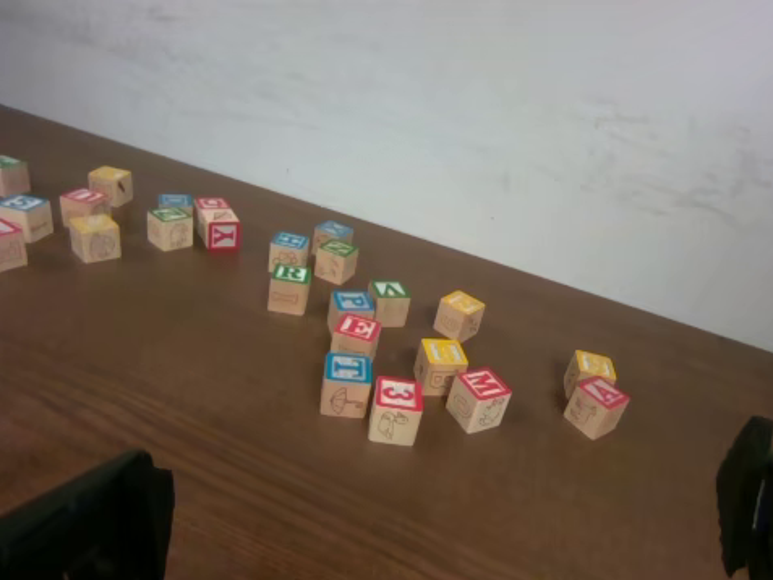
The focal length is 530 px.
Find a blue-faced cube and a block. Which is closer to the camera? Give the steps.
Blue-faced cube: at (23, 209), depth: about 44.4 cm
Block: at (397, 407), depth: about 32.8 cm
Comparison: 32.8 < 44.4
Closer to the camera: block
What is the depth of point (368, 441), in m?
0.339
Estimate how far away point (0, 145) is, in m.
0.622
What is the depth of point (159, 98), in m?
0.676
